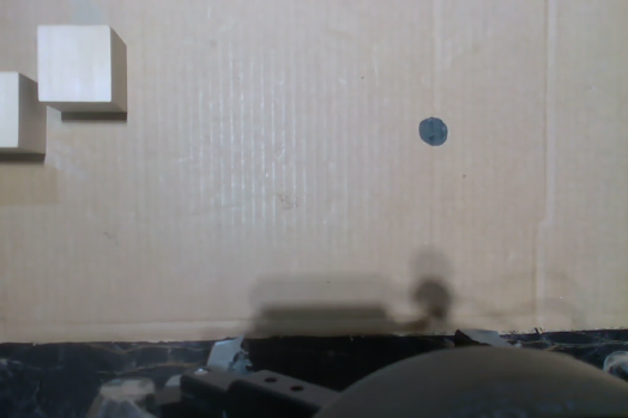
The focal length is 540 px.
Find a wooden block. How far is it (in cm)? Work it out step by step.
Pixel: (82, 49)
Edges: (38, 68), (126, 68)
Apparent size = 126 − 38 = 88 px
True size ≈ 5.9 cm
Distance from the camera = focal length × true size / apparent size = 540 × 5.9 / 88 = 36.2 cm
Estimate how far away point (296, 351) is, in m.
0.424
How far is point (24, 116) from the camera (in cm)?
37.0
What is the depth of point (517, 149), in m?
0.416
